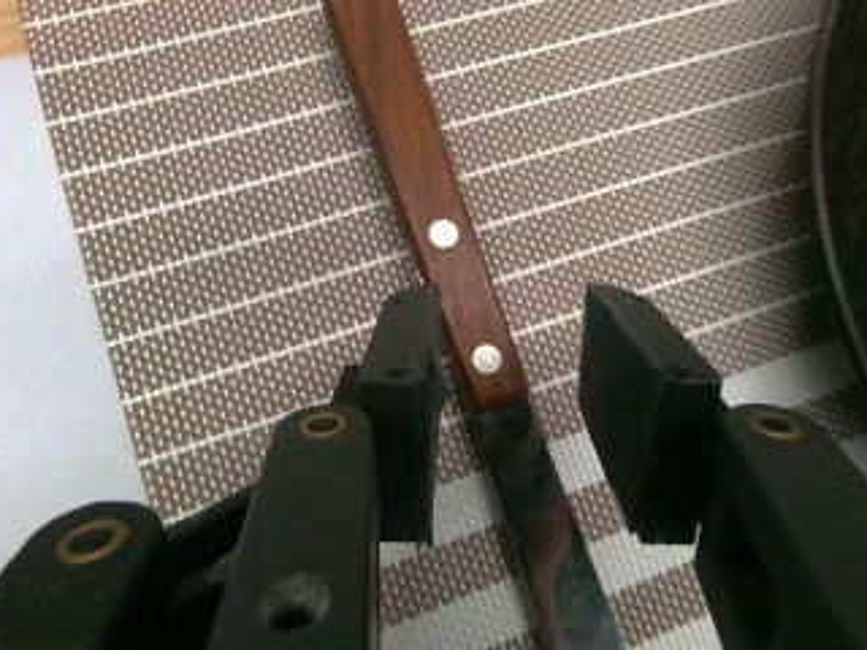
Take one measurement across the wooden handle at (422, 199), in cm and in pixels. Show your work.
Physical size: about 1.4 cm
Endpoints: (396, 209), (457, 187)
Size in pixels = sqrt((457 - 396)^2 + (209 - 187)^2) = 65 px
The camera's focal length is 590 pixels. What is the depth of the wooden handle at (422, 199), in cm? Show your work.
Distance from the camera = focal length * physical size / size in pixels = 590 * 1.4 / 65 = 12.7 cm
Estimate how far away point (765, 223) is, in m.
0.140
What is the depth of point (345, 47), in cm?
12.8
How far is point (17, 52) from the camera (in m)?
0.132
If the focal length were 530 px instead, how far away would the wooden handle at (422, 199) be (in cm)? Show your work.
Distance from the camera = focal length * physical size / size in pixels = 530 * 1.4 / 65 = 11.4 cm
